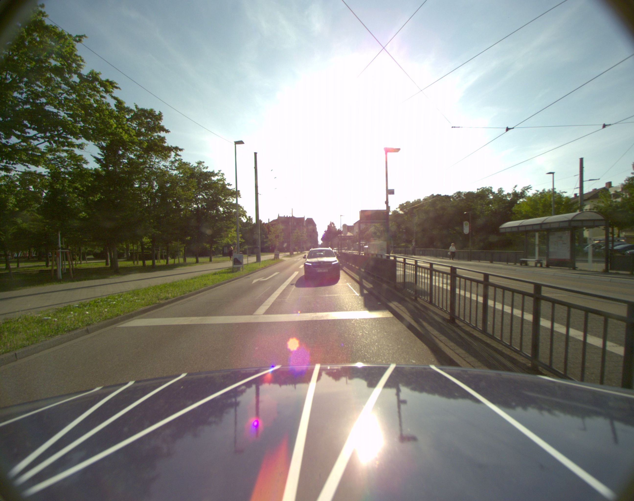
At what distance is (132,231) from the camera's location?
13721 mm

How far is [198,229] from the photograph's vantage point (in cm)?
2243

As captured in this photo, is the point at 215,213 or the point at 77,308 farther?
the point at 215,213

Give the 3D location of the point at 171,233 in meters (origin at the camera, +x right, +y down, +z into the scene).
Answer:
(-11.24, -1.49, 17.06)

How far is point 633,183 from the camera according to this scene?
29.7 meters

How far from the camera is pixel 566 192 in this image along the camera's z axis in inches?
1206

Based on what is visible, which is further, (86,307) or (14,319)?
(86,307)

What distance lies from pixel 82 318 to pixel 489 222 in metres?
48.5

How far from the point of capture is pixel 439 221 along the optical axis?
42480 millimetres

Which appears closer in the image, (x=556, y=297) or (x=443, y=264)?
(x=556, y=297)

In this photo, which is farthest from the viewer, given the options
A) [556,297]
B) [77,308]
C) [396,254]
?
[396,254]

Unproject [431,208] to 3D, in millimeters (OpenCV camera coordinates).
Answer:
(22094, -8695, 43407)

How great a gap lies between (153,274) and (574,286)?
20.2m

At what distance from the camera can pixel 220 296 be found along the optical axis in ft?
26.9

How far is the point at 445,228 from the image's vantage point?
42.5 m

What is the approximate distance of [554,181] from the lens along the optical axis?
2258cm

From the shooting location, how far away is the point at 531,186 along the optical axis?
4134 cm

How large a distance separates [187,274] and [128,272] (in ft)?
16.0

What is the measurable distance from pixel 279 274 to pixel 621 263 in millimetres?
17272

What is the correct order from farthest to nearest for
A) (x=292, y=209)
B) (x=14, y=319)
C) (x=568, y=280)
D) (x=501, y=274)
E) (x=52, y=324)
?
1. (x=292, y=209)
2. (x=501, y=274)
3. (x=568, y=280)
4. (x=14, y=319)
5. (x=52, y=324)

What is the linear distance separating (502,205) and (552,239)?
36574 mm

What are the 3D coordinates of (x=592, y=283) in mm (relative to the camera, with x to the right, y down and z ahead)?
(11015, 1234, 8956)

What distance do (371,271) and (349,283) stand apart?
3.62 ft
